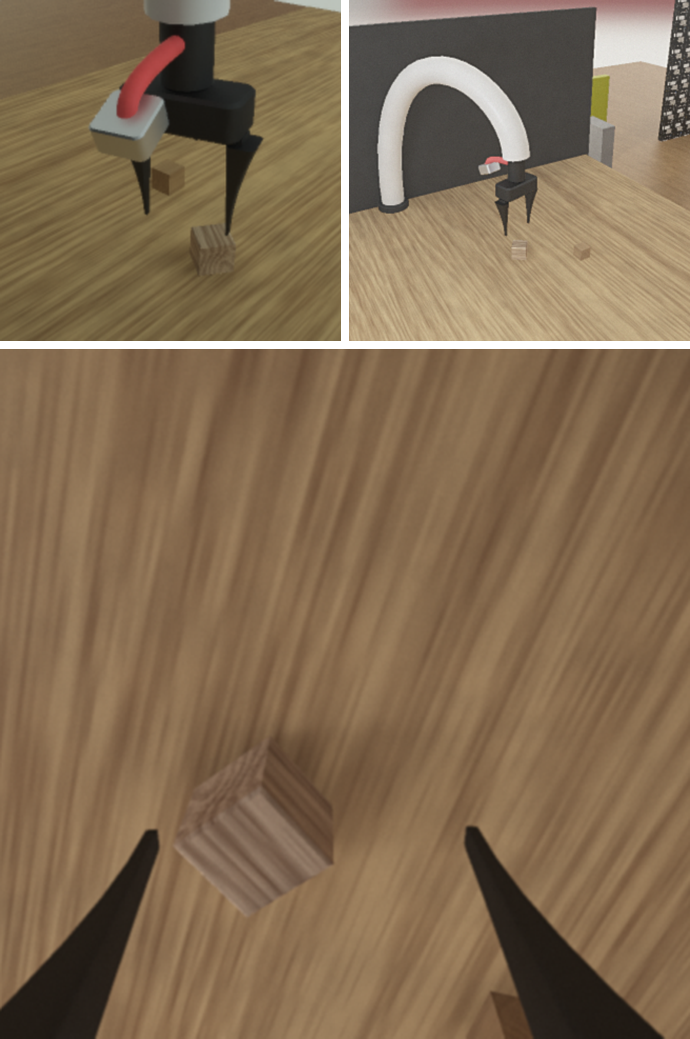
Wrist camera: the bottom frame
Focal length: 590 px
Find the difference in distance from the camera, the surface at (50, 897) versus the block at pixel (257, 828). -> The range offset of the surface at (50, 897) beyond the block at pixel (257, 828) is 2.0 inches.
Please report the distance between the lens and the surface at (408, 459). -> From the lens, the surface at (408, 459) is about 6.7 inches away.
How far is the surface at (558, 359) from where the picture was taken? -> The range from the camera to the surface at (558, 359) is 6.4 inches.
